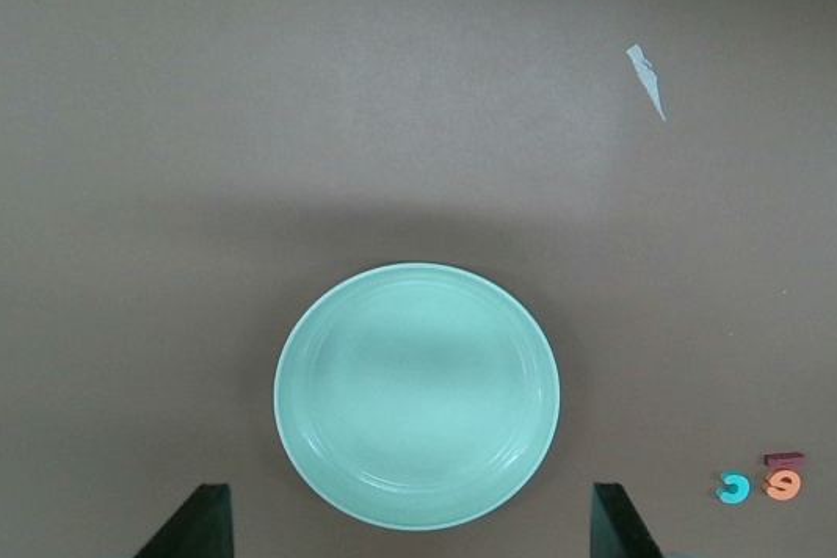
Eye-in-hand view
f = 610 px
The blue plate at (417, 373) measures 0.20 m across.
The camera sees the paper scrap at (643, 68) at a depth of 0.41 m.
